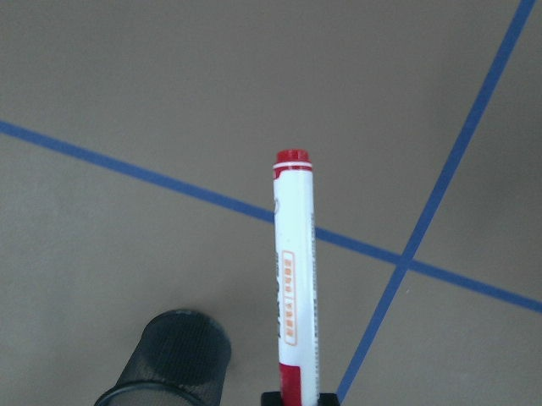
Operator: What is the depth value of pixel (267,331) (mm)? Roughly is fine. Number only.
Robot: 363
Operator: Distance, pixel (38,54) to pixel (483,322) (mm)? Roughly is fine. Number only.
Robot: 434
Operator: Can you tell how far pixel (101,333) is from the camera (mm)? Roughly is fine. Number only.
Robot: 370
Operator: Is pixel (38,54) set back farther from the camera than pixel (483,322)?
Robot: no
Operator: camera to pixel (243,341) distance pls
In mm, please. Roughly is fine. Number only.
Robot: 368
